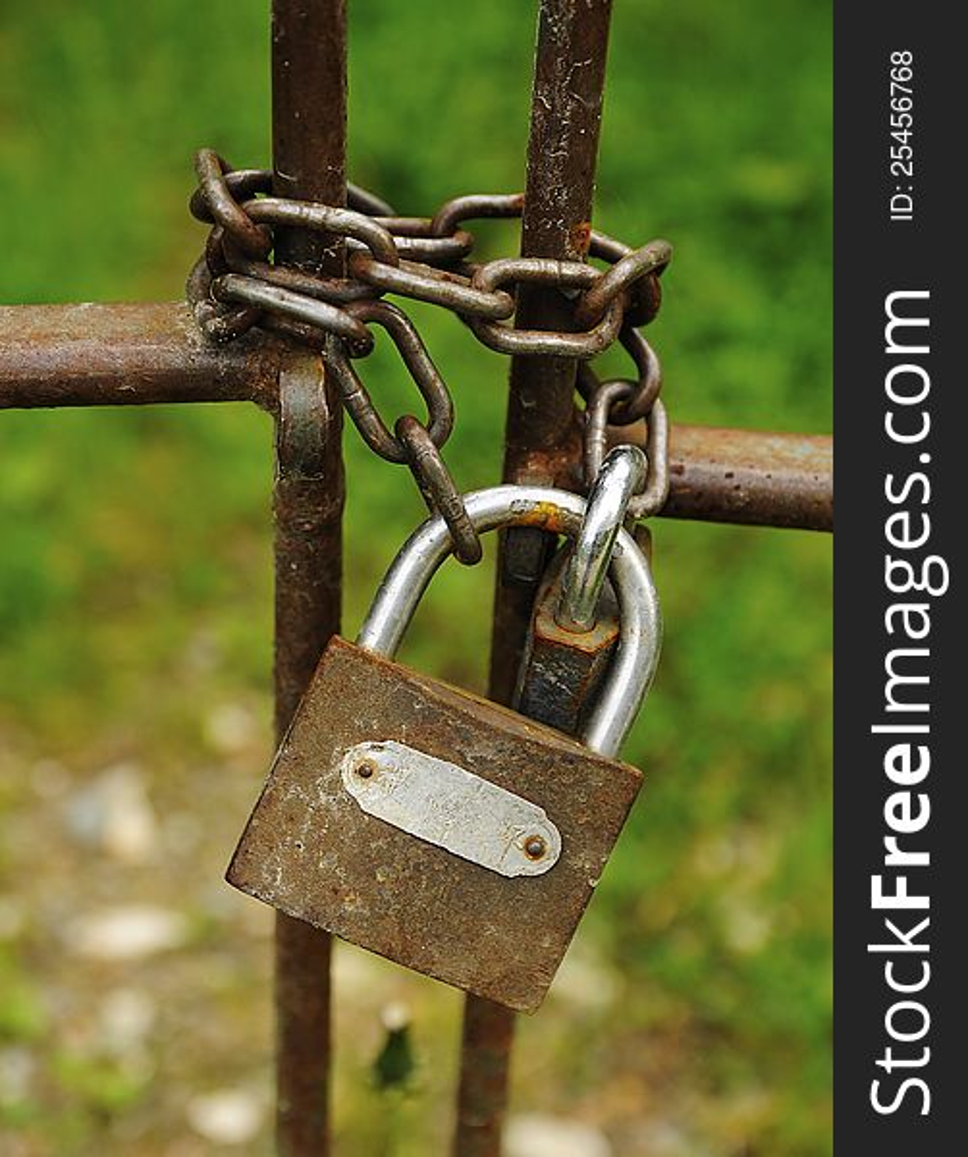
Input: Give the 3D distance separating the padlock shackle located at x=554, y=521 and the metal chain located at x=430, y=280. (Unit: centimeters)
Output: 5.7 cm
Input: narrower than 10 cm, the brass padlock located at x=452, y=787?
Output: yep
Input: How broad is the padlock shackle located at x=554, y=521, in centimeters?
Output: 5.5 cm
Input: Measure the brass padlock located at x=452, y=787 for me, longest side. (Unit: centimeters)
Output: 9.9 cm
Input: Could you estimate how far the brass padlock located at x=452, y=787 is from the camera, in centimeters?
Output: 46.1 cm
